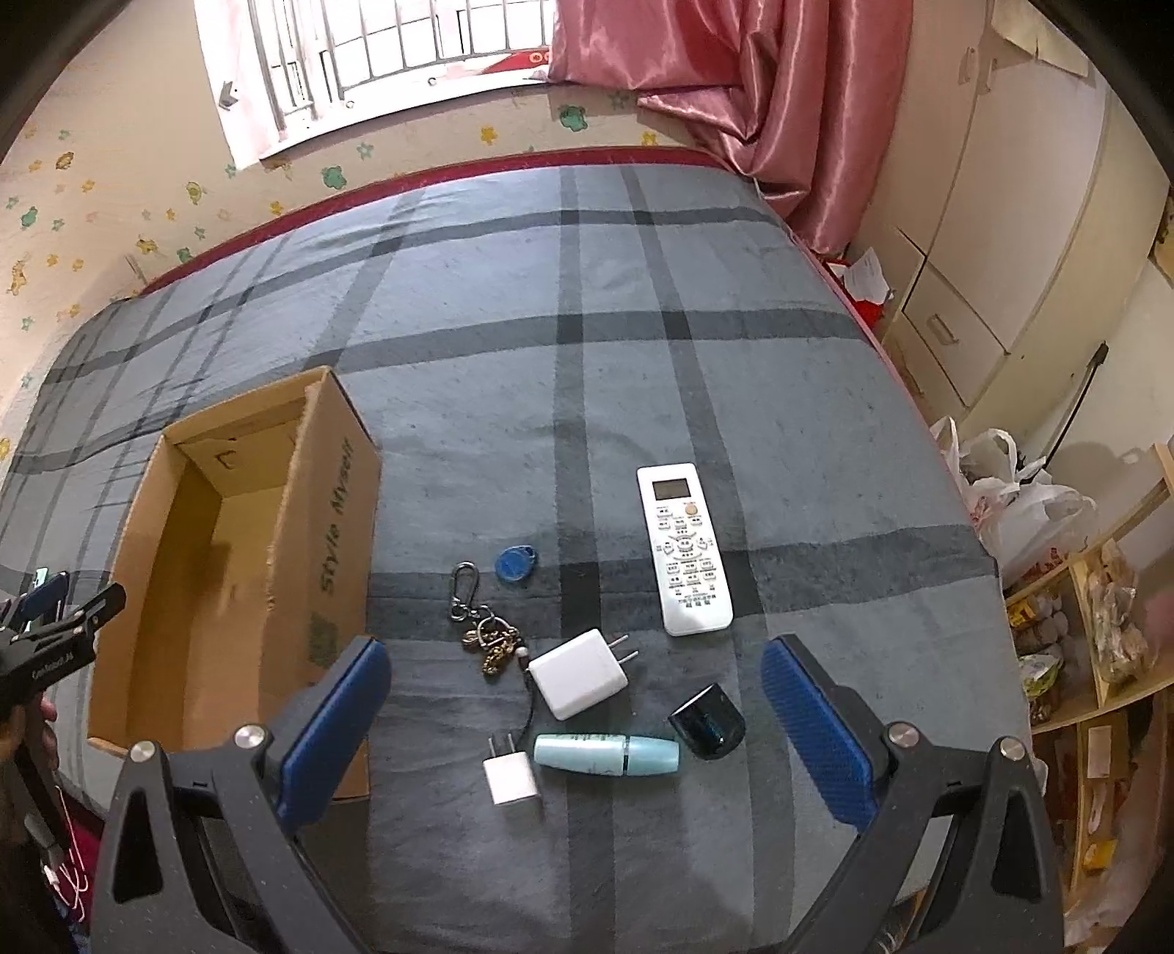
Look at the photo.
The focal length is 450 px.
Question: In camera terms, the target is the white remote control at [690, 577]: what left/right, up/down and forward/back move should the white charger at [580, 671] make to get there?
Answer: 75 mm right / 53 mm up / 34 mm forward.

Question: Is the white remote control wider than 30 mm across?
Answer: Yes.

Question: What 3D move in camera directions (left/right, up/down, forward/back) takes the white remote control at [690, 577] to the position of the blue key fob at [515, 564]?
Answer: 123 mm left / 6 mm up / 26 mm forward.

